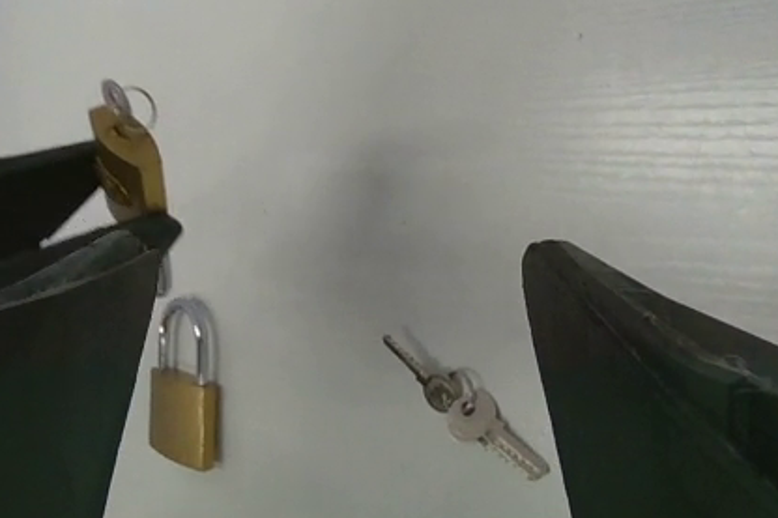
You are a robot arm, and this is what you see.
Which side of the brass padlock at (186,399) would you tap to send it away from the middle of the picture, left or right?
Right.
In the camera image, is it false that the silver key at (475,421) isn't on the brass padlock's left?
No.
